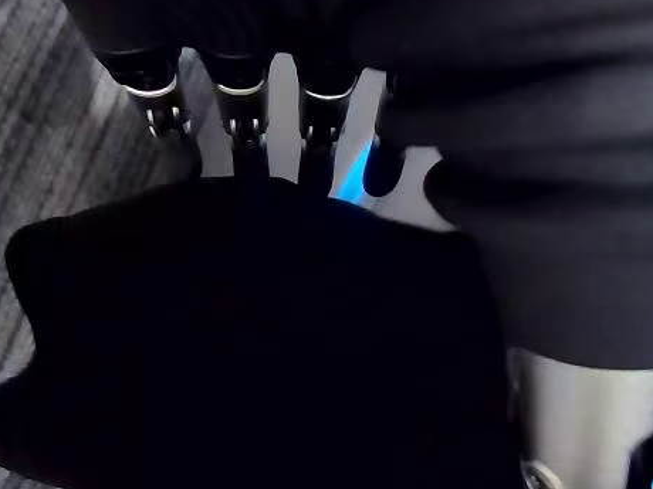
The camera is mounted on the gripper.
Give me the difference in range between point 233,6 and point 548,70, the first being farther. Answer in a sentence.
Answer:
Along the viewing axis, point 233,6 lies beyond point 548,70 by 2.6 centimeters.
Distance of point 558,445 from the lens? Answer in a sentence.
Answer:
As far as I can tell, point 558,445 is 7.1 centimeters from the camera.
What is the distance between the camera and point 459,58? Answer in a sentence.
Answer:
The depth of point 459,58 is 5.6 centimeters.
